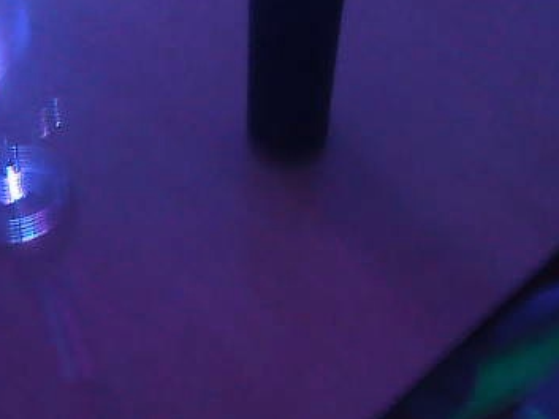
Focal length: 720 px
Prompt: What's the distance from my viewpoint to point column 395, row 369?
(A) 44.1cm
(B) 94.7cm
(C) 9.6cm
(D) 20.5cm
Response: A

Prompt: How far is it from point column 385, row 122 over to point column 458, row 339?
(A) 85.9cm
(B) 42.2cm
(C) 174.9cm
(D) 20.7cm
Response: D

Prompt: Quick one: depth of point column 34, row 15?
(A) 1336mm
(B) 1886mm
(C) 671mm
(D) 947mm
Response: C

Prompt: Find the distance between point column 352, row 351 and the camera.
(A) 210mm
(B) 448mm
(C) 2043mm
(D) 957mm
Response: B

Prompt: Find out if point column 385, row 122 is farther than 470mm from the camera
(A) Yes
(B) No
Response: A

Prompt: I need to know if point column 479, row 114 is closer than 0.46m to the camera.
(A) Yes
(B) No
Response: B

